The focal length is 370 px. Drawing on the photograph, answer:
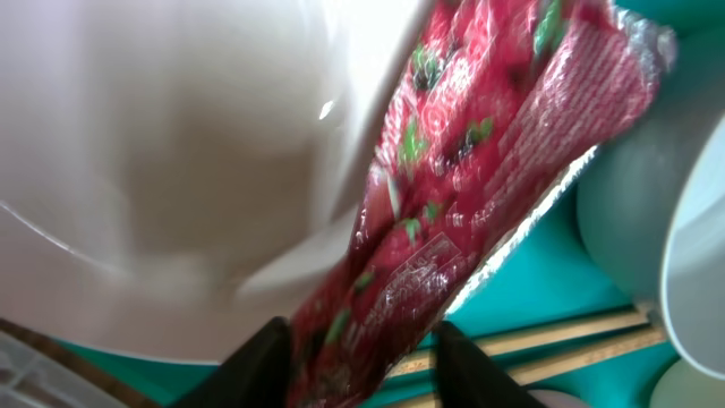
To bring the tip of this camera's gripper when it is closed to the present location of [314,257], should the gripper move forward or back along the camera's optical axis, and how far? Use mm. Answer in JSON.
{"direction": "forward", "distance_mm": 28}

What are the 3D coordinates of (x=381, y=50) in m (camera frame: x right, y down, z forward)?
(0.005, -0.045, 0.106)

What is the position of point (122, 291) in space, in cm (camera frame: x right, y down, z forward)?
(-7.1, 2.6, 10.8)

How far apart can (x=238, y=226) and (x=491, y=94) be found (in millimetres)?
82

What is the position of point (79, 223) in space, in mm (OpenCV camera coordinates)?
(-80, 5, 102)

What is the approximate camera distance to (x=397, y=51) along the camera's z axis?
107mm

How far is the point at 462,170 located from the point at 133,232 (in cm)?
9.6

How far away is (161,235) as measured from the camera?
0.110 m

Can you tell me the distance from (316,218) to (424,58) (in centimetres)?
5.8

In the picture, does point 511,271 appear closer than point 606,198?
No

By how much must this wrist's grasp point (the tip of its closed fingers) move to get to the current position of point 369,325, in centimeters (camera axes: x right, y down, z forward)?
(0.3, -0.4, -0.5)

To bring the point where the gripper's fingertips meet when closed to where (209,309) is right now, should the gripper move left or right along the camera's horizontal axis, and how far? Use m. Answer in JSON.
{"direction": "left", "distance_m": 0.047}

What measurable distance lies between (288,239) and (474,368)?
0.236 feet

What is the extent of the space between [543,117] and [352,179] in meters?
0.057

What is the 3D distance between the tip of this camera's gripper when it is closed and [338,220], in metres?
0.040

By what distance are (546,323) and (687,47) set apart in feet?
0.367

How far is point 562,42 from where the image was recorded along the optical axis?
0.086 meters

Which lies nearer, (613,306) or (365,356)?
(365,356)

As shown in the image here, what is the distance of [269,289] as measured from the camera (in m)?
0.121

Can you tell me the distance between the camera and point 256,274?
12.0cm

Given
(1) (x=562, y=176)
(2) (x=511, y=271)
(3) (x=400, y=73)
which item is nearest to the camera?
(1) (x=562, y=176)

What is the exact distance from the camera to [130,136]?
0.330ft

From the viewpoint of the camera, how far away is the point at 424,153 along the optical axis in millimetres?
97

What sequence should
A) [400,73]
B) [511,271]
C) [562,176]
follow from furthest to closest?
[511,271] > [400,73] > [562,176]

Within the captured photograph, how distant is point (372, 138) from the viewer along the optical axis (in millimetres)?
115

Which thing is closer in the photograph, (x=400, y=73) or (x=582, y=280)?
(x=400, y=73)

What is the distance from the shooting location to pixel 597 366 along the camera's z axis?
0.585 ft
